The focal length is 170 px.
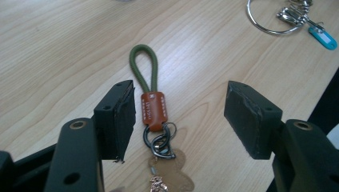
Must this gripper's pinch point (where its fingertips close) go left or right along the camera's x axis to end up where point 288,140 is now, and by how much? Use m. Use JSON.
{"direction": "right", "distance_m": 0.041}

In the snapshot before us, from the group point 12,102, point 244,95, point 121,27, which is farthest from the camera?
point 121,27

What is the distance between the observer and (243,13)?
26.0 centimetres

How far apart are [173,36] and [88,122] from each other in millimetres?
183

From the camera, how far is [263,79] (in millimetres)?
219

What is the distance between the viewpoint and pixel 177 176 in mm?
166

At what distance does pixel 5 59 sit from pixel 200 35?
230 mm

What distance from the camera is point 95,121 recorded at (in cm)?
7.8

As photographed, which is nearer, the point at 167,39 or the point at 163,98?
the point at 163,98

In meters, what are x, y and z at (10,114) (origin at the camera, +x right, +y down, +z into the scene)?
(-0.158, 0.018, 0.171)

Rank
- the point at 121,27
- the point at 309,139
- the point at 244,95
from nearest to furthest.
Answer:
the point at 309,139 → the point at 244,95 → the point at 121,27

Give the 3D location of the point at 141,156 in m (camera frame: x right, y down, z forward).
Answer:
(-0.028, 0.059, 0.170)

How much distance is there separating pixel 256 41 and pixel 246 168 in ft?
0.56

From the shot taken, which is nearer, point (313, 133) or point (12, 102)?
point (313, 133)

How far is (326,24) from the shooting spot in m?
0.27

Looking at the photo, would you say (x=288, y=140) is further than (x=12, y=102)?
No

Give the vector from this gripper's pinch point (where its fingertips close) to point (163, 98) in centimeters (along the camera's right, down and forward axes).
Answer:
(-1.1, 0.7, 7.8)

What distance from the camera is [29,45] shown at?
200mm

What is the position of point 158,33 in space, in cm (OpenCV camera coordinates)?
(-1.5, -8.2, 22.7)

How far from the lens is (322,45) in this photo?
0.831 feet

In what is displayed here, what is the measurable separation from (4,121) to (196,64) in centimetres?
21.0

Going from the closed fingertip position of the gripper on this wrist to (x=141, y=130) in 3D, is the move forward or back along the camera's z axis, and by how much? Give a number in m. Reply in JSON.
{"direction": "forward", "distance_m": 0.072}

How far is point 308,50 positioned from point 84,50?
11.91 inches

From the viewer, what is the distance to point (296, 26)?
0.25m

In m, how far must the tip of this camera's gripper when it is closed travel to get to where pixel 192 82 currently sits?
0.10

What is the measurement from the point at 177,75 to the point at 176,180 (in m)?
0.11

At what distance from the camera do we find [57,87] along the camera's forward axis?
186mm
